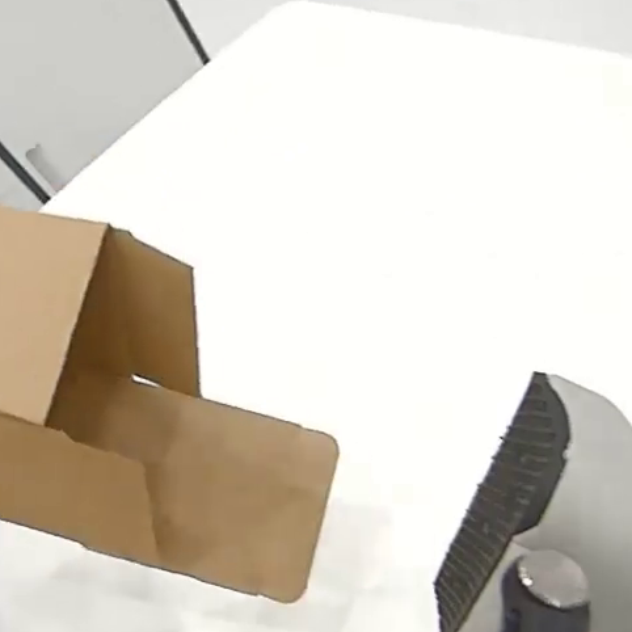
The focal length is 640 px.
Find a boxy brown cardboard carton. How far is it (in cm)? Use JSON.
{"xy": [26, 350], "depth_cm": 22.7}
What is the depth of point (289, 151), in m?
0.59
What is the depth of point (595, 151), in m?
0.40
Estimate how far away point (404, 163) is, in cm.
49.4
